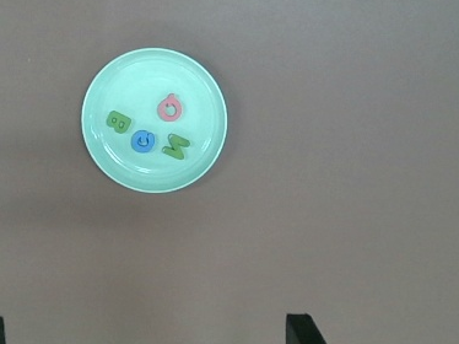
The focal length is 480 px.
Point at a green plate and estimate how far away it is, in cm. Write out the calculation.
Position in the image: (154, 111)
Edges: (82, 120), (226, 120)
Size in pixels = 226 - 82 = 144 px
True size ≈ 19.6 cm
Depth = focal length × true size / size in pixels = 480 × 19.6 / 144 = 65.3 cm
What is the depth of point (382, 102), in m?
0.654
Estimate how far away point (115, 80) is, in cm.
65.5
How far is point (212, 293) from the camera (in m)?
0.717
